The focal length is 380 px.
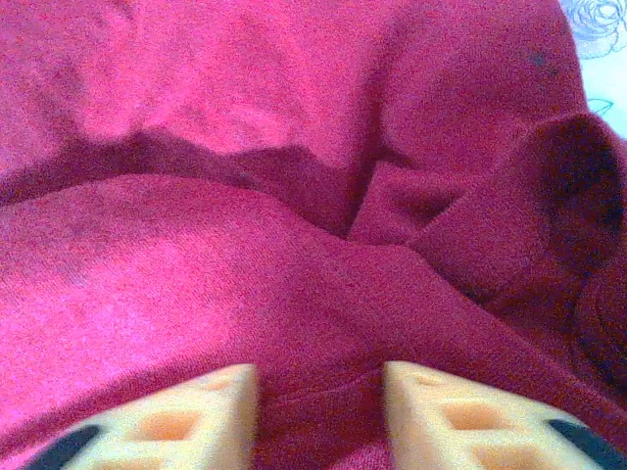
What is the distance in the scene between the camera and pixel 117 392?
9.0 cm

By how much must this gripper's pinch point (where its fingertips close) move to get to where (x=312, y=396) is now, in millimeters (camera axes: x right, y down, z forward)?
(-2, 2, -4)

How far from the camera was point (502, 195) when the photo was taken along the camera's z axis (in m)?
0.10

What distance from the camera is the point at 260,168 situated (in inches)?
5.02

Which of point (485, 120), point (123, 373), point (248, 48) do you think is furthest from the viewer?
point (248, 48)

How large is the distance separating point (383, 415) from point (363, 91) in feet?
0.30

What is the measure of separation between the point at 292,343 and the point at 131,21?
0.14 meters

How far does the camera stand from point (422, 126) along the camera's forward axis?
11.4 cm

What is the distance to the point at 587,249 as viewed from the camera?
94mm

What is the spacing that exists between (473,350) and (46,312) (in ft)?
0.34

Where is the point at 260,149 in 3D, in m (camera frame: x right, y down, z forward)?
(-0.019, -0.028, 0.127)

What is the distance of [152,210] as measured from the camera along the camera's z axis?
0.10m

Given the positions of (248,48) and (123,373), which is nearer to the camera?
(123,373)

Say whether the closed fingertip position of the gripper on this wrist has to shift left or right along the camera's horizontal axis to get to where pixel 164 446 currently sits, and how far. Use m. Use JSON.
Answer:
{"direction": "left", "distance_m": 0.025}

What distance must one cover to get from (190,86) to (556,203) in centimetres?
12.3

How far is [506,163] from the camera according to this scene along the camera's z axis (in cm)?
9.6

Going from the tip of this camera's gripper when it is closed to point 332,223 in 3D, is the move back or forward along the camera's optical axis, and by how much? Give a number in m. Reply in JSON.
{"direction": "forward", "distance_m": 0.027}

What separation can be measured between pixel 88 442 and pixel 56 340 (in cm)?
4.6

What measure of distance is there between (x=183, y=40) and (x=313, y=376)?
0.12 metres

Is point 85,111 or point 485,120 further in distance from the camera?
point 85,111

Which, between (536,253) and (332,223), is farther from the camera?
(332,223)

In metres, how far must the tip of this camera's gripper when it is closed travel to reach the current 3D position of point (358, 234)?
0.04

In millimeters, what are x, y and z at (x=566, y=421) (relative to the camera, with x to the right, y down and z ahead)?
(42, 31, 63)

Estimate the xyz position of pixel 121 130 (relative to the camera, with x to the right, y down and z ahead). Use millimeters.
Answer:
(-73, -39, 142)

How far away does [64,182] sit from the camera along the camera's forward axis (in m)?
0.14

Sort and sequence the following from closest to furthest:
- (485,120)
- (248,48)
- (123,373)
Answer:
(123,373) < (485,120) < (248,48)

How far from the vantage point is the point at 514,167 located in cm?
9.6
